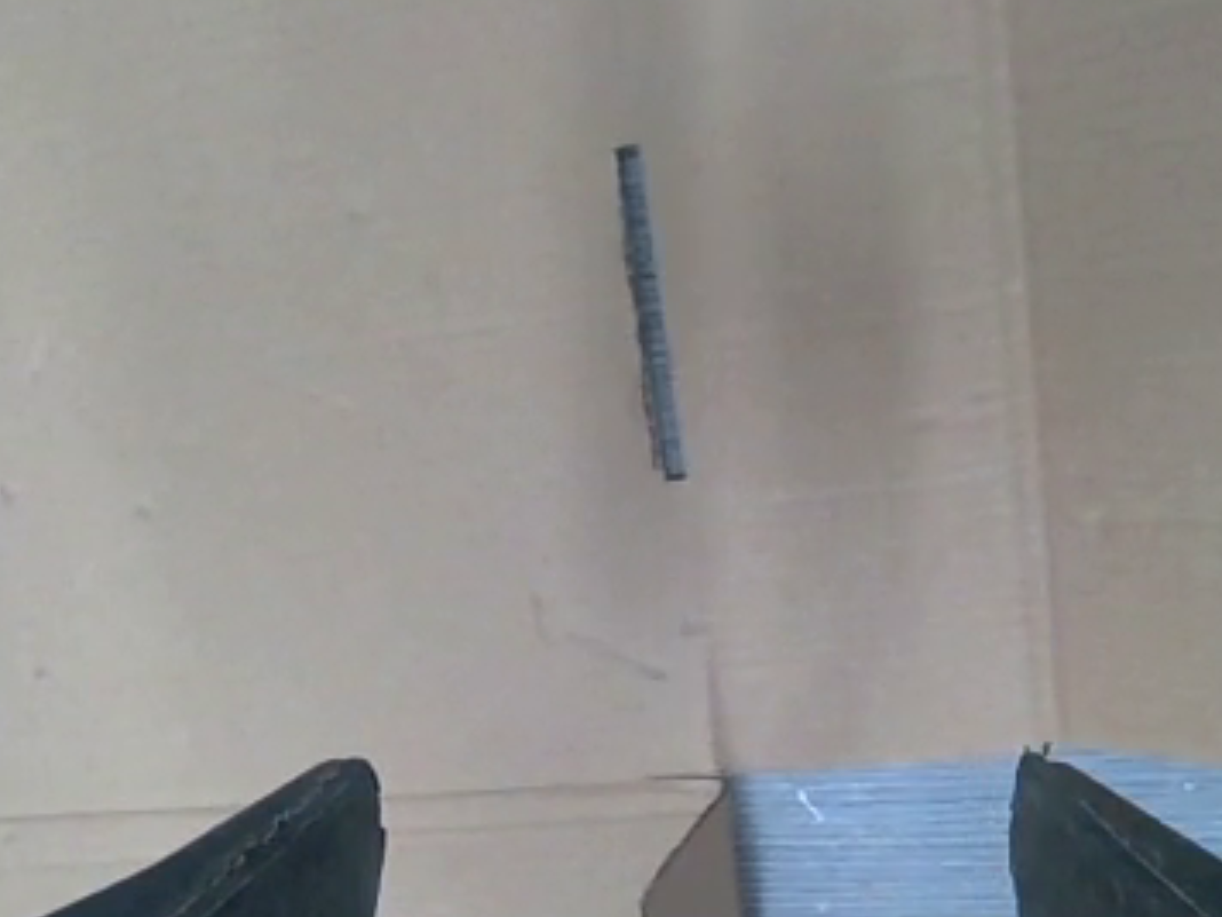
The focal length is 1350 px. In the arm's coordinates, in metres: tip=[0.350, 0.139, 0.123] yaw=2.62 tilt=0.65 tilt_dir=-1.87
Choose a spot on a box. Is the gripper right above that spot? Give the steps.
Box: at (139, 431)
Going straight down, the gripper lands at: (790, 577)
Offset right in the image ≈ -0.129 m
Offset up in the image ≈ 0.026 m
Image right, in the arm's axes = (cos(yaw), sin(yaw)) = (cos(2.62), sin(2.62)) = (-0.867, 0.498)
Image up, in the arm's axes = (-sin(yaw), cos(yaw)) = (-0.498, -0.867)
Move = offset right * image right + offset up * image up = -0.129 * (-0.867, 0.498) + 0.026 * (-0.498, -0.867) = (0.099, -0.087) m
New position = tip + move = (0.350, 0.139) + (0.099, -0.087) = (0.449, 0.052) m
Distance to move = sqrt(0.099^2 + (-0.087)^2) = 0.132 m
Lined up (within 0.02 m)? 0.132 >= 0.02, so no
